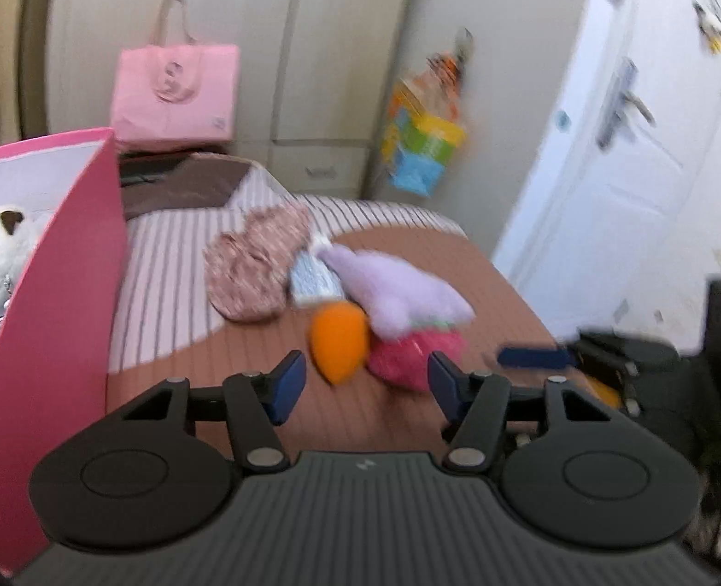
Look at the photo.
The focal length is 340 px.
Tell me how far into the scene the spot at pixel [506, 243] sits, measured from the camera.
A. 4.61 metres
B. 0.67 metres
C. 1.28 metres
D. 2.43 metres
B
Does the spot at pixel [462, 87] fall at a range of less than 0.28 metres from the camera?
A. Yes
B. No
B
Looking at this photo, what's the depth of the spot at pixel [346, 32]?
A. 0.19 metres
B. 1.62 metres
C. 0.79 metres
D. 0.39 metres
C
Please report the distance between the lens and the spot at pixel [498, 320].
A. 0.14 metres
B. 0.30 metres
B
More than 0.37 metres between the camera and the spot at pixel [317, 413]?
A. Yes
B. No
B
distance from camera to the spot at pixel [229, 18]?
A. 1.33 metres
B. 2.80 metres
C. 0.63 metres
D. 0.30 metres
C
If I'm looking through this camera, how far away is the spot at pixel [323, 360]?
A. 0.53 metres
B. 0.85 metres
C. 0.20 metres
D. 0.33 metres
C
